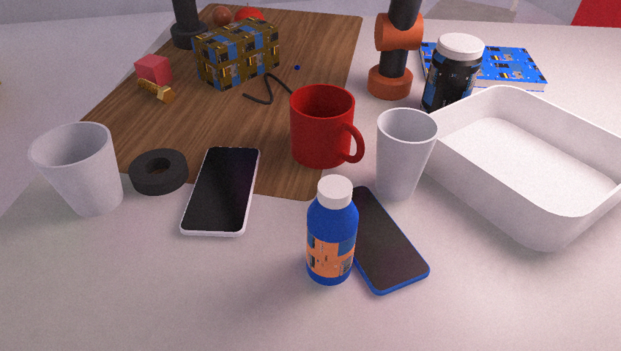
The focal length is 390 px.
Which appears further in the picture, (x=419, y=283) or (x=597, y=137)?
(x=597, y=137)

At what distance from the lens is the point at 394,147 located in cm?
42.2

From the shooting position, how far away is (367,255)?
0.415m

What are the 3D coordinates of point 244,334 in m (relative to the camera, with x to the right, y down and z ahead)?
(-0.060, 0.145, 0.358)

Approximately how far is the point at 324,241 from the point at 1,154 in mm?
2239

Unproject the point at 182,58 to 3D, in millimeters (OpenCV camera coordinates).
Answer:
(-244, -225, 753)

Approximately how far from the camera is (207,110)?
624 mm

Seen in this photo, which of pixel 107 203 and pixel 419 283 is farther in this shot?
pixel 107 203

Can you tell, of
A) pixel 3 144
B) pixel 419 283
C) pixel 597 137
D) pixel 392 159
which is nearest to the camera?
pixel 419 283

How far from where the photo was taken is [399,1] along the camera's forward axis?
548 millimetres

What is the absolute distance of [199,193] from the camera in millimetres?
477

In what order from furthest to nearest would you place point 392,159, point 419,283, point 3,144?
point 3,144 > point 392,159 > point 419,283

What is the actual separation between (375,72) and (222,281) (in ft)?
1.395

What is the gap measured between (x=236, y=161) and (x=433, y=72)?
0.311m

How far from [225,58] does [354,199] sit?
33.1 centimetres

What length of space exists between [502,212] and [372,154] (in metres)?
0.183

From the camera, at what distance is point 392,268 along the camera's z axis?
1.323 feet

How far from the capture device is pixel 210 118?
1.990 ft

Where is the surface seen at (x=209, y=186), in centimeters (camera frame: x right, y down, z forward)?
(-12.4, 1.3, 48.6)

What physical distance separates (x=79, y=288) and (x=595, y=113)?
2.496ft

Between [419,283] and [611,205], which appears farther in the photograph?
[611,205]

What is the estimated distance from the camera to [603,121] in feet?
2.032

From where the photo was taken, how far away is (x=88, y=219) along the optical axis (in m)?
0.455
